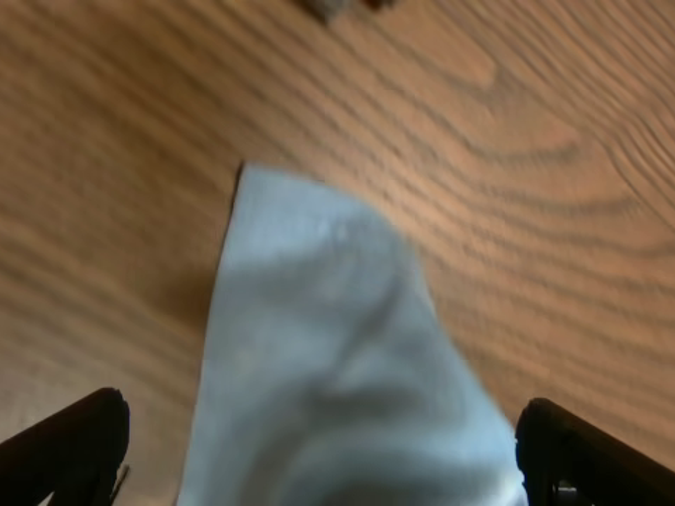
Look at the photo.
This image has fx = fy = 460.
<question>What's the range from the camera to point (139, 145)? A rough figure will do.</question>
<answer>The camera is 13 cm from point (139, 145).</answer>
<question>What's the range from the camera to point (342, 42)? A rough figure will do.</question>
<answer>The camera is 14 cm from point (342, 42).</answer>
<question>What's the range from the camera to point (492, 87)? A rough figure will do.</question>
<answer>The camera is 15 cm from point (492, 87).</answer>
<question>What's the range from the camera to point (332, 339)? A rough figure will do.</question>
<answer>The camera is 15 cm from point (332, 339).</answer>
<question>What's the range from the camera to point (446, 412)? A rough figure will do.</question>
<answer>The camera is 16 cm from point (446, 412).</answer>
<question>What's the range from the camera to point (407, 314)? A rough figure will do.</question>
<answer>The camera is 15 cm from point (407, 314).</answer>
